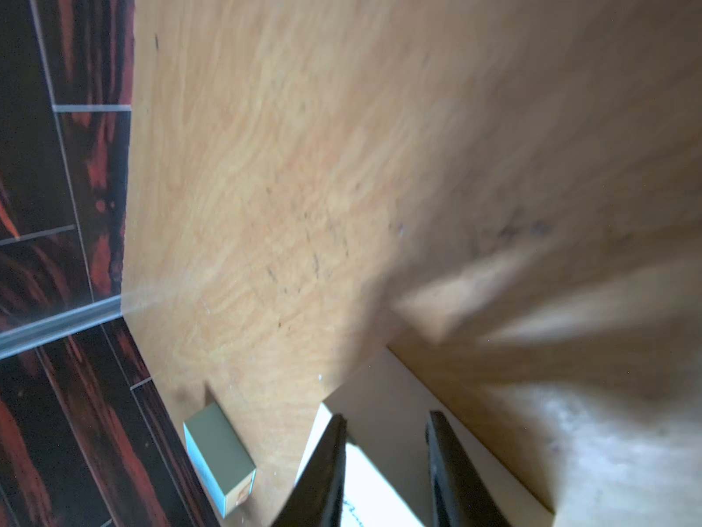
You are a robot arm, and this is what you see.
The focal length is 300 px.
How far ahead of the fingertips is the white box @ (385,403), measured along the gripper's pointing direction?
Answer: Around 1 centimetre forward.
